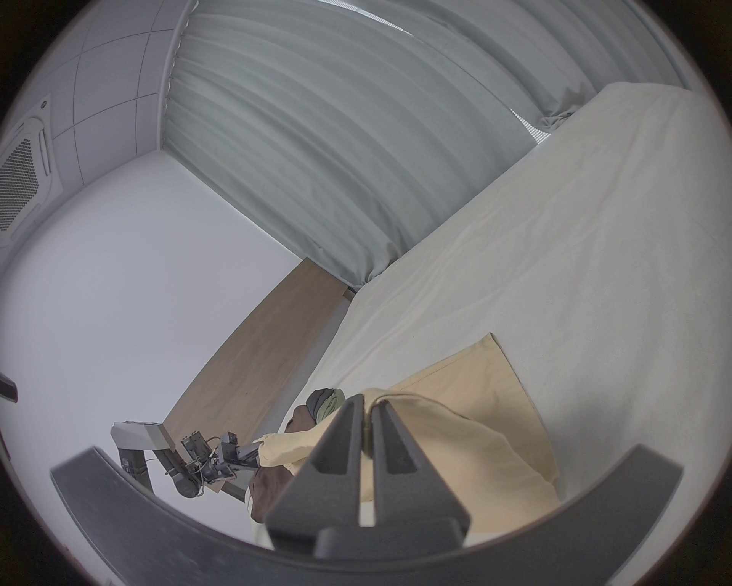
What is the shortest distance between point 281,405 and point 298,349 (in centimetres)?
32.6

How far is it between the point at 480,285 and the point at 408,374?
0.250m

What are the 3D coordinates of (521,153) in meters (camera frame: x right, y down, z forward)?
(0.687, -0.615, 0.610)

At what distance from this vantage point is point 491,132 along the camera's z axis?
61.0cm

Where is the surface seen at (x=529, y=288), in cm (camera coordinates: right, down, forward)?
(27.9, -1.0, 27.7)

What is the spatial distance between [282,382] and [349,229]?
97.6cm

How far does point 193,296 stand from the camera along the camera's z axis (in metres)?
0.955

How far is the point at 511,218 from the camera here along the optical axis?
0.447m

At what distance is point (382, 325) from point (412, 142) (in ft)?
2.710

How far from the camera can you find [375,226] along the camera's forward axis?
1108mm

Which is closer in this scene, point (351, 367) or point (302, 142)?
point (351, 367)

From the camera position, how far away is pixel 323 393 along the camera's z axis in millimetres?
610

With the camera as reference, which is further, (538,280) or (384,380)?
(384,380)

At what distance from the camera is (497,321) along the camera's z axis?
0.300 meters

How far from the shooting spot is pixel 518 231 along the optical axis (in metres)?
0.390

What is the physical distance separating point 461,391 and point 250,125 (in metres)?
1.563

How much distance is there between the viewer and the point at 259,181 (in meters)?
1.148

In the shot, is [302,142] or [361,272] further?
[361,272]

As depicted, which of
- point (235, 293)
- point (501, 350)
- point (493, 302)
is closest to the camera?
point (501, 350)

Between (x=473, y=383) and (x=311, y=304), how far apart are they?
1.158 m

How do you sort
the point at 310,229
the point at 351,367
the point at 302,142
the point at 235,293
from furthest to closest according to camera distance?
the point at 310,229, the point at 235,293, the point at 302,142, the point at 351,367

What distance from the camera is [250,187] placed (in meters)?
1.189

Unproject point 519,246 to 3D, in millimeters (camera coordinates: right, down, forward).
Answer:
(336, -103, 358)
